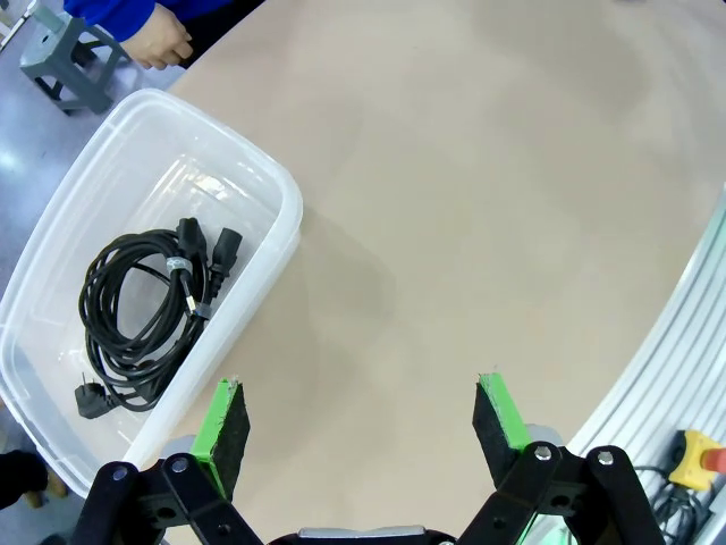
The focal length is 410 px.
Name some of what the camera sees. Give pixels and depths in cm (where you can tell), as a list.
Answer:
- clear plastic bin (284, 216)
- red stop button (694, 454): 41.1 cm

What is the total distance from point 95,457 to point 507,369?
0.447 metres

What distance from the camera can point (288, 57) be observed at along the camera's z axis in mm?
422

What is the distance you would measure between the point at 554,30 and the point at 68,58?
1.649 m

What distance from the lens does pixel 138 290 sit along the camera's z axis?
38.7cm

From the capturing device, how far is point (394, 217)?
39.0cm

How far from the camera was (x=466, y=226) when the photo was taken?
0.384 m

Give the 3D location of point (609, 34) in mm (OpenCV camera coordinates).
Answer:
(327, -323, 399)

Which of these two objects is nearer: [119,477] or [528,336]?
[119,477]

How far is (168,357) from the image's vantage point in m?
0.310

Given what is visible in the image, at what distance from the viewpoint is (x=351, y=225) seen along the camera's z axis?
0.392 metres

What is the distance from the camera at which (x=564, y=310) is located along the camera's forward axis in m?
0.367

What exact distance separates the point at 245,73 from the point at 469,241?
315 millimetres

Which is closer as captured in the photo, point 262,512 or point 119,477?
point 119,477

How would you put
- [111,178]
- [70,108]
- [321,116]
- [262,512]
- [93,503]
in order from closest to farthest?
[93,503] → [111,178] → [262,512] → [321,116] → [70,108]

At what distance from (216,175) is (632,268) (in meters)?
0.444

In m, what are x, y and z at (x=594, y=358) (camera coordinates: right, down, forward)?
(0.233, 0.077, 0.359)

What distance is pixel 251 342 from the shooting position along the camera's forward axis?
0.385 metres
